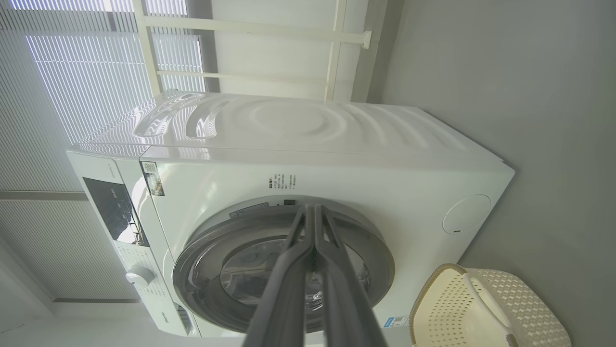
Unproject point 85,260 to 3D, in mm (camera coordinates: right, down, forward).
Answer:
(-1454, 459, 1532)

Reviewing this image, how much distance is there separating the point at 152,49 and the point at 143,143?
930mm

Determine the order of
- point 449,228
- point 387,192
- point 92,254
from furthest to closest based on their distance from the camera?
point 92,254, point 449,228, point 387,192

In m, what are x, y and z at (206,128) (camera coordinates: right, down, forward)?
(-0.203, -0.130, 0.489)

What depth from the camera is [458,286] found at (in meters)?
0.541

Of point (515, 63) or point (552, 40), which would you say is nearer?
point (552, 40)

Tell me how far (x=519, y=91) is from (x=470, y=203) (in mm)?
249

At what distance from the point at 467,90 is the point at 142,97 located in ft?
4.749

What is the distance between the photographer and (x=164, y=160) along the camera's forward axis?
0.377 m

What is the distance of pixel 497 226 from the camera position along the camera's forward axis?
51.4 cm

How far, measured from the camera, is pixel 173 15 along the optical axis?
1055 mm

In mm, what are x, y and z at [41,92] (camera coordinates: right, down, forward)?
(-1365, -514, 1163)

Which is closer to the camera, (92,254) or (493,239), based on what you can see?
(493,239)

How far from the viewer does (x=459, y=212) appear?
49.8cm

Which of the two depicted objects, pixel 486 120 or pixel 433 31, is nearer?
pixel 486 120

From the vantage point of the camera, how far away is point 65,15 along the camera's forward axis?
1.032 meters

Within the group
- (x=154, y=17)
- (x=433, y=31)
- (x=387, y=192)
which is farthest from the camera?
(x=154, y=17)

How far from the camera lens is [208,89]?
1.267 m

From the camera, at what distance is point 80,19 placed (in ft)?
3.438

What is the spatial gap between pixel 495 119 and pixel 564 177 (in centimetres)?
19.6

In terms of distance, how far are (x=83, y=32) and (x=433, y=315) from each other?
1818 mm

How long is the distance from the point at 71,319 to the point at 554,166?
7.953 feet

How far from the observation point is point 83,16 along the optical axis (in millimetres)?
1046
